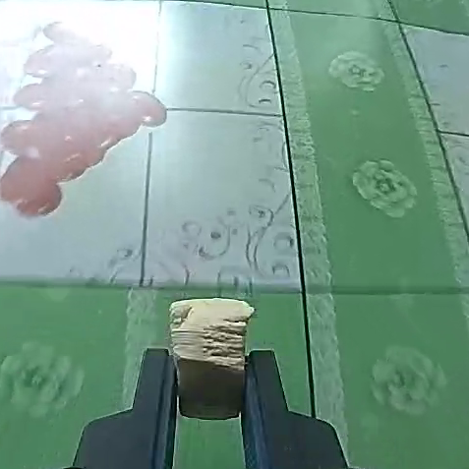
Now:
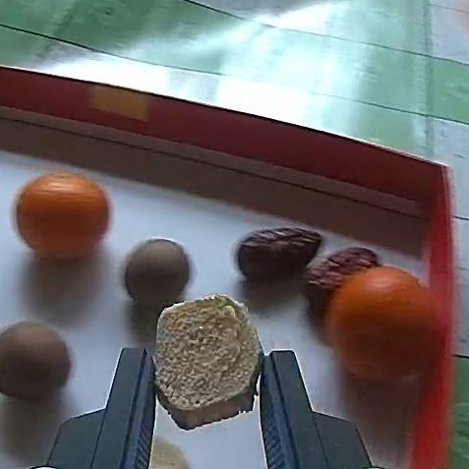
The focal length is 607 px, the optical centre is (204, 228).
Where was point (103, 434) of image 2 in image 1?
on the gripper
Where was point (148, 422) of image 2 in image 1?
on the gripper
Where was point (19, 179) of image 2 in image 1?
out of view
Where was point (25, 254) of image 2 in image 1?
out of view
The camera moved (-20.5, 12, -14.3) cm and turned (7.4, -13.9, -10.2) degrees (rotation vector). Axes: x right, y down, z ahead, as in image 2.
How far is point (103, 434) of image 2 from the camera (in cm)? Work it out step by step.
In image 1: it moves with the camera, so can't triangulate
Depth by eye ≈ 9.0 cm
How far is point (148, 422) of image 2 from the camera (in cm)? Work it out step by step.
In image 1: it moves with the camera, so can't triangulate
Depth by eye ≈ 10.0 cm
